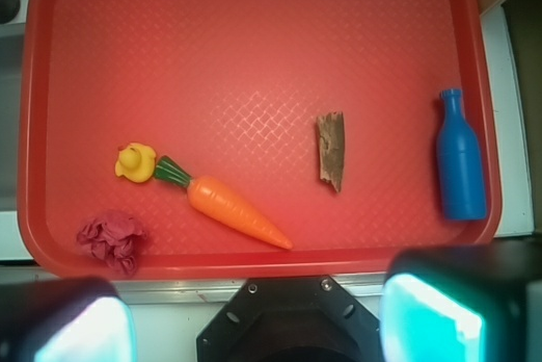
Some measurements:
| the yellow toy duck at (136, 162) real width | 0.030 m |
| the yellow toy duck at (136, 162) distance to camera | 0.281 m |
